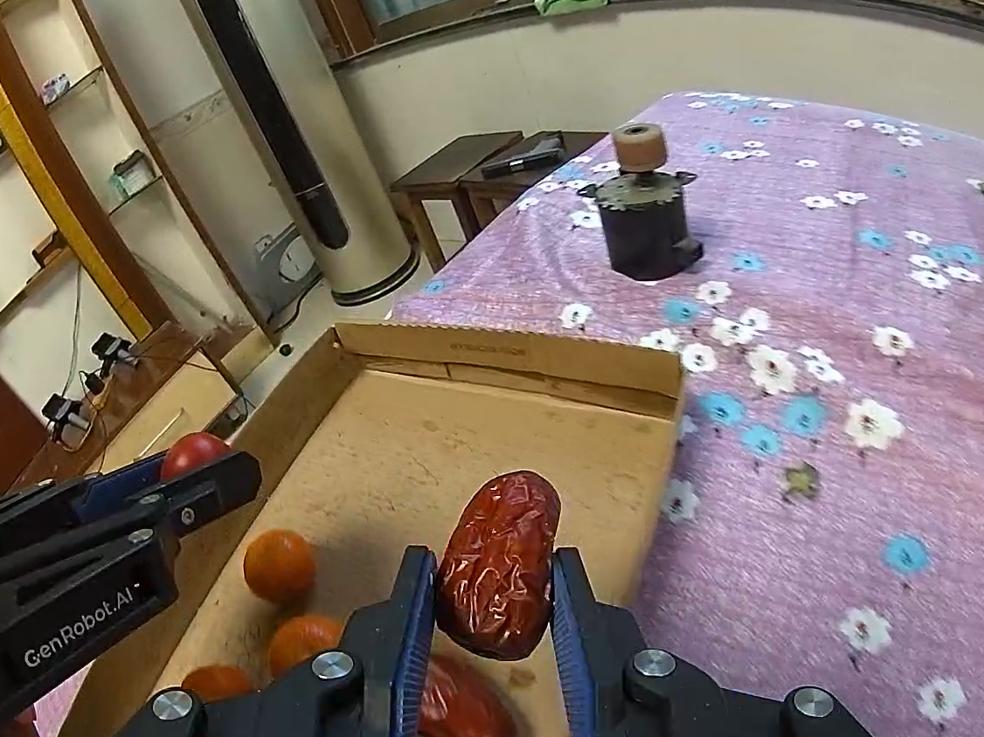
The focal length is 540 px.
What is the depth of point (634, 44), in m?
1.048
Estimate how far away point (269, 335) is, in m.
1.949
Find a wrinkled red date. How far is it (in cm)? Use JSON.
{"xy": [495, 569], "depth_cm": 11.0}
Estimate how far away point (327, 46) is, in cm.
155.2
